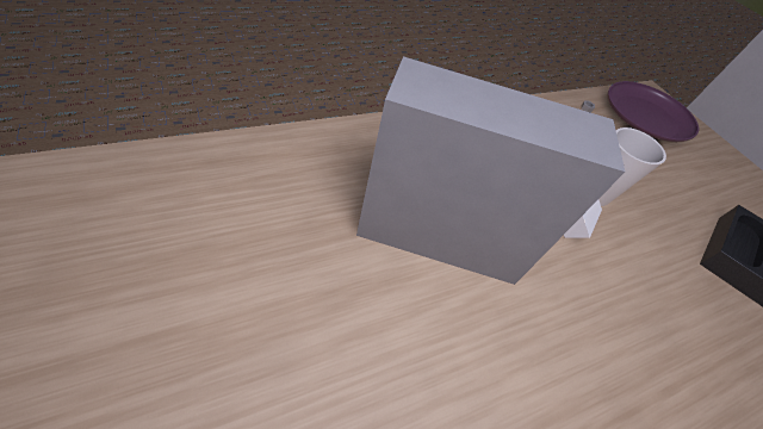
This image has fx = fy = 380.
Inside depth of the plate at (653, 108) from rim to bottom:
0.016 metres
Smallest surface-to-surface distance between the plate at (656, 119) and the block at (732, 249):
0.149 metres
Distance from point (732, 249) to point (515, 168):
0.411 metres
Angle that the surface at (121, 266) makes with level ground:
0°
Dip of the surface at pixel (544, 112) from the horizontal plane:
0°
